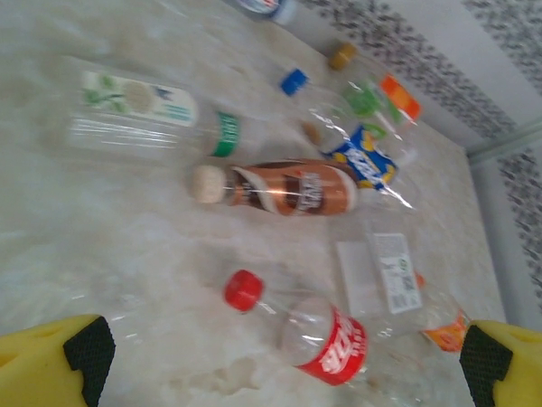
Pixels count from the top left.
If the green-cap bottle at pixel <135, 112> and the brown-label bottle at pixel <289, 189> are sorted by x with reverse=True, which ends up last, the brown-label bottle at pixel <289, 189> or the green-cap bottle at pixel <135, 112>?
the green-cap bottle

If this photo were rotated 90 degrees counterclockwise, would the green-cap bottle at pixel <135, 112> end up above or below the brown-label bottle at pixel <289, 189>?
below

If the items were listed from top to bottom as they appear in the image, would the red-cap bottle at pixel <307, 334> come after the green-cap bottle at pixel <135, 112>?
yes

